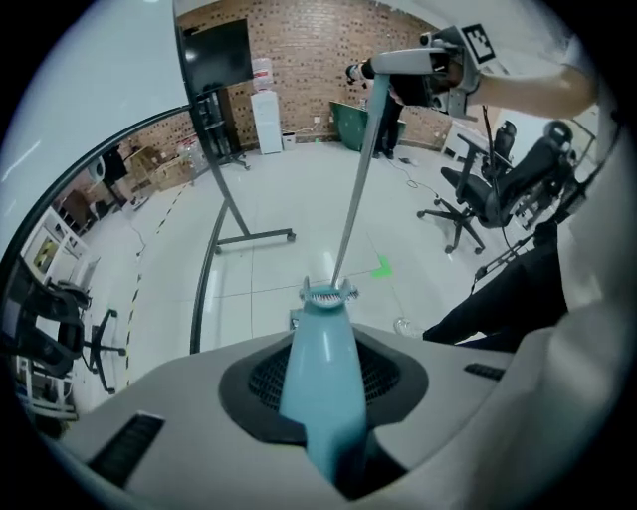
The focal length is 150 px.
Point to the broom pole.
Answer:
(353, 198)

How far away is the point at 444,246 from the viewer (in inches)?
38.21

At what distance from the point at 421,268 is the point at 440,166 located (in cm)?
237.5

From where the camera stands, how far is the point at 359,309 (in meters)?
0.73

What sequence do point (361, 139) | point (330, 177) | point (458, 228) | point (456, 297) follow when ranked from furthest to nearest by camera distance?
point (361, 139), point (330, 177), point (458, 228), point (456, 297)

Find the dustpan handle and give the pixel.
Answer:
[321, 389]

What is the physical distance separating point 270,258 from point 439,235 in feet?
4.27

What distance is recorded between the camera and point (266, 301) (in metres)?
0.74

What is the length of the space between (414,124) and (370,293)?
11.080 feet

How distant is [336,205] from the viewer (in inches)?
46.81

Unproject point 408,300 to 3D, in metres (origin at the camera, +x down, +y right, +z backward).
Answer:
(0.274, 0.494, -0.746)

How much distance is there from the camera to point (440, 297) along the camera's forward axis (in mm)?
747

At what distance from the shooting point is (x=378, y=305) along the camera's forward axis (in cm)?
73.8

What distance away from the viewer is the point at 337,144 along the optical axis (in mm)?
2111

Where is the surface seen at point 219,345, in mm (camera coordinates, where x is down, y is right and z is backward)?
(471, -506, -595)

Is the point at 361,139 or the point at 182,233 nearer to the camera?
the point at 182,233

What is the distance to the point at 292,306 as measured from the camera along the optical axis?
73.2 cm

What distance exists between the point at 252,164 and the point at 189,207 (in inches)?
36.98

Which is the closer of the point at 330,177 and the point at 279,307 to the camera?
the point at 279,307
